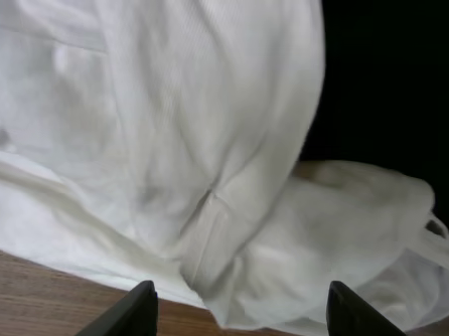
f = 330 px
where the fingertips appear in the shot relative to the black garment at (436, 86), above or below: Below.
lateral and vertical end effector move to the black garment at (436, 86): 10.9 cm to the right, then 4.0 cm up.
